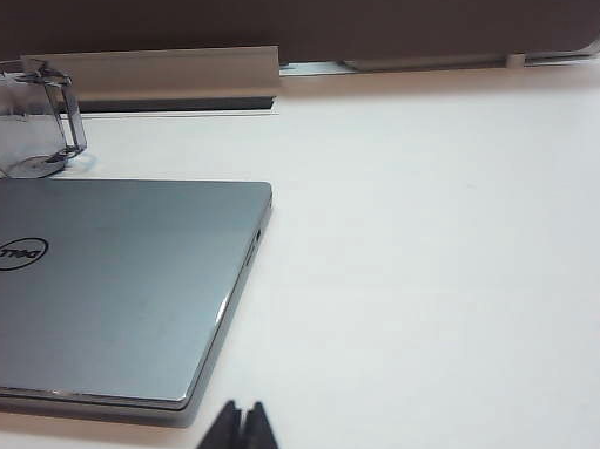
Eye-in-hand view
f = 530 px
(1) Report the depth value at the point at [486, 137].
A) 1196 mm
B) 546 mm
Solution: B) 546 mm
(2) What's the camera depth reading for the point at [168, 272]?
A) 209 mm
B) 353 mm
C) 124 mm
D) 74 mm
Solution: B) 353 mm
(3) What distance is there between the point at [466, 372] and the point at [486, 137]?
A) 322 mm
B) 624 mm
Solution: A) 322 mm
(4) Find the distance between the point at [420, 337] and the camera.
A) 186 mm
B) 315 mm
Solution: B) 315 mm
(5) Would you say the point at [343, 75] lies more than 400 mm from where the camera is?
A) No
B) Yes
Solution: B) Yes
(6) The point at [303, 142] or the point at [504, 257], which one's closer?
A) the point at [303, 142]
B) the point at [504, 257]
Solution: B) the point at [504, 257]
